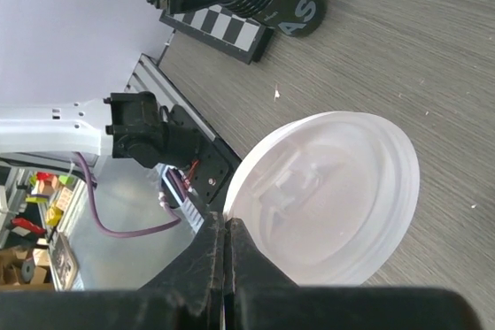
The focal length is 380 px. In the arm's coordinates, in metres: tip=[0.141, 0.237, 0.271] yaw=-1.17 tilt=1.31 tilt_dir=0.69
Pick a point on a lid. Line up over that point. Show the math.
Lid: pixel (322, 196)
Spot straight below the gripper: (450, 260)
Gap right in the image ~ 0.022 m, after correcting for the viewing angle (in raw pixels, the point is left of the landing spot)
Gap up in the image ~ 0.011 m
Image right, in the arm's axes = (cos(yaw), sin(yaw)) = (cos(-1.17), sin(-1.17)) = (0.390, -0.921)
Image up, in the arm's axes = (-sin(yaw), cos(yaw)) = (0.921, 0.390)
Move = gap right * image right + gap up * image up = 0.022 * (0.390, -0.921) + 0.011 * (0.921, 0.390) = (0.019, -0.016) m
Target = tip + move = (0.141, 0.237) + (0.019, -0.016) = (0.160, 0.221) m
Distance to move = sqrt(0.019**2 + (-0.016)**2) = 0.025 m
Lined up to begin with (within 0.02 m)? 0.025 >= 0.02, so no
